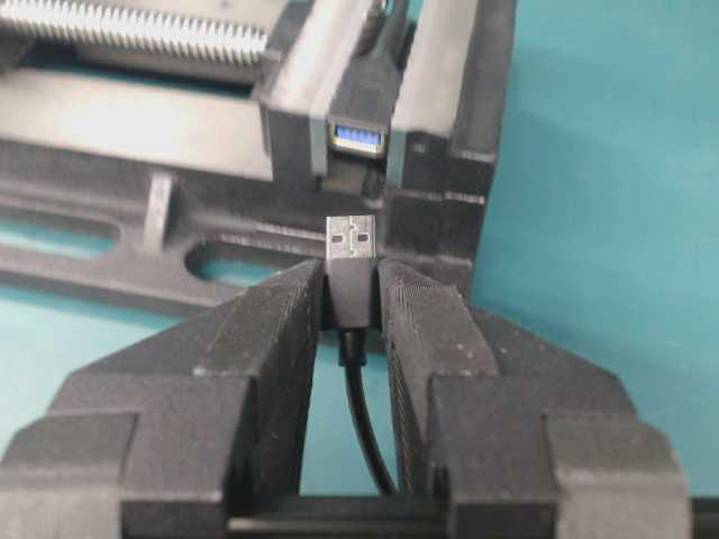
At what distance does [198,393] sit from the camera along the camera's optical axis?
8.3cm

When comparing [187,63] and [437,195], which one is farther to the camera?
[187,63]

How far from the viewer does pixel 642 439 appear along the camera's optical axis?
0.074 m

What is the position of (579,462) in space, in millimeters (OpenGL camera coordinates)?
(22, -18, -71)

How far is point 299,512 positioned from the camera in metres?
0.075

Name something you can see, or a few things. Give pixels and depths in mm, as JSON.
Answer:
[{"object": "plug", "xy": [349, 241], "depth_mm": 167}, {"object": "fixed female connector", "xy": [360, 138], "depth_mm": 209}]

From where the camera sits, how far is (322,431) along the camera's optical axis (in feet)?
0.650

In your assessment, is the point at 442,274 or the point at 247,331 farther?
the point at 442,274

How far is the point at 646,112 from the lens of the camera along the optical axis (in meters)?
0.310

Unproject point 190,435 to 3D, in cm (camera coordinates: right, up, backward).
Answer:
(-1.7, -1.6, -7.6)

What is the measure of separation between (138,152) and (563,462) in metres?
0.200

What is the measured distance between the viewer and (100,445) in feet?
0.240

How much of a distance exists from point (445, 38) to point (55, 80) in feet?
0.461

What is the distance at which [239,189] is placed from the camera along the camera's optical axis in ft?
0.779

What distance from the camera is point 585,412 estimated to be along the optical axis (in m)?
0.080

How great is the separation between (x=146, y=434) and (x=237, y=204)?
0.564ft

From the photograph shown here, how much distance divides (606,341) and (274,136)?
119 mm

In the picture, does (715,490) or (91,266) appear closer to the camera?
(715,490)
